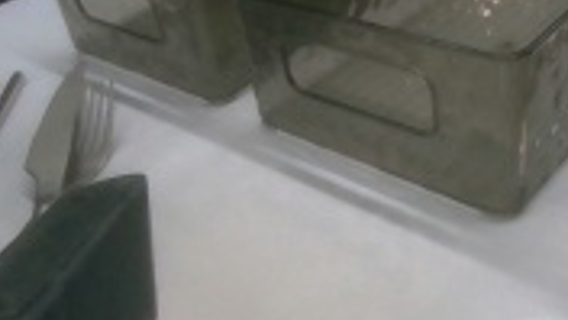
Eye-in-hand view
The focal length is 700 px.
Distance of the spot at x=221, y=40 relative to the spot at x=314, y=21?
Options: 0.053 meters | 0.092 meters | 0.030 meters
0.092 meters
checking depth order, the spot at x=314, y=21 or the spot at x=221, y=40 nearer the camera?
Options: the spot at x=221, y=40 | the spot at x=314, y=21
the spot at x=314, y=21
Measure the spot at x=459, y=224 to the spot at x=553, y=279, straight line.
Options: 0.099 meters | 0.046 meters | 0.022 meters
0.046 meters
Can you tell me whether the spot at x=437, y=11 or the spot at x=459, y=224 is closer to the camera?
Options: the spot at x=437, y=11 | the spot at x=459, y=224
the spot at x=459, y=224
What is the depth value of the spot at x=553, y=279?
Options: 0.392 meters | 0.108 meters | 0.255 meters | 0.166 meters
0.255 meters
